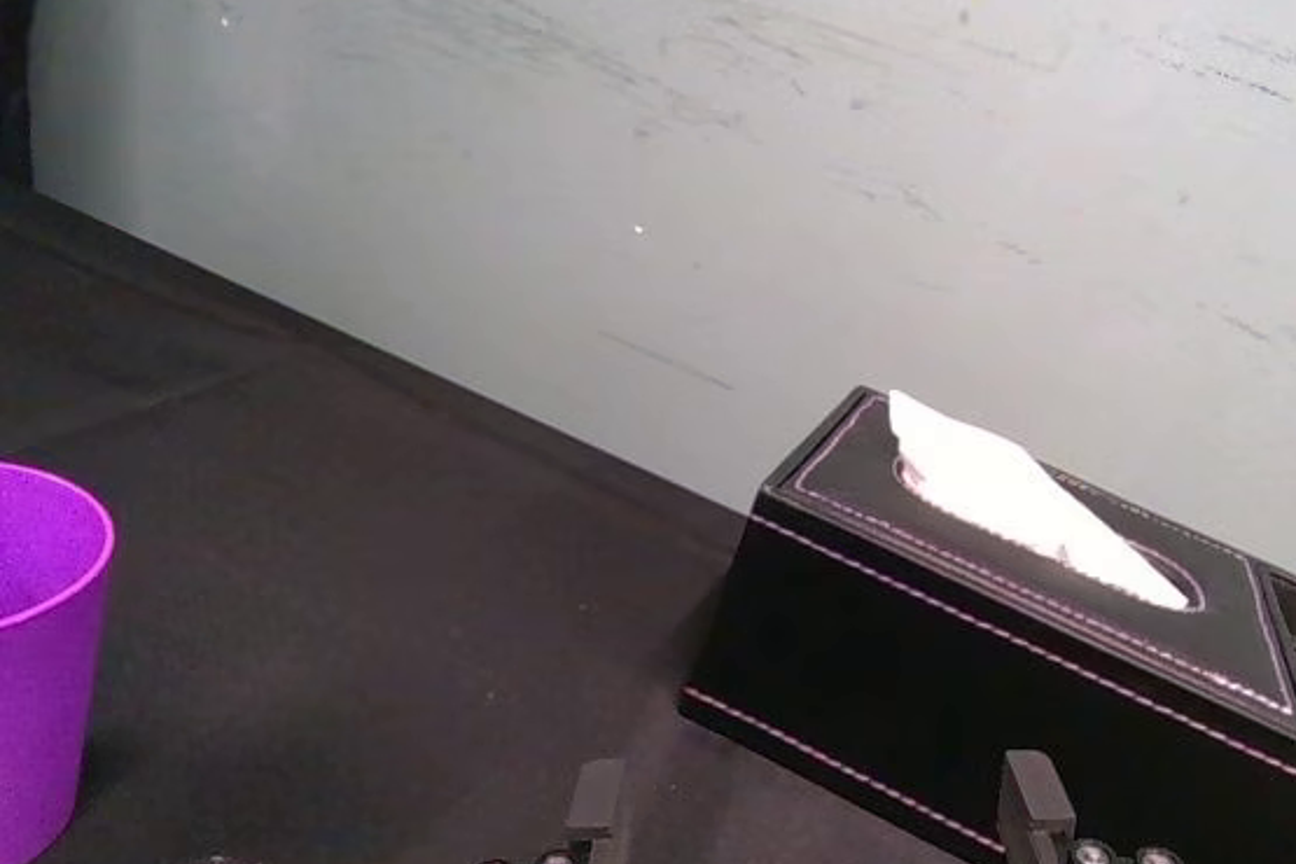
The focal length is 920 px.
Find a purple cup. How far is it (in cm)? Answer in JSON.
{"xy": [54, 524], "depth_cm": 20.8}
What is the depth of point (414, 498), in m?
0.381
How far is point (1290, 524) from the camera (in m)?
0.614
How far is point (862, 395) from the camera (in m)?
0.373
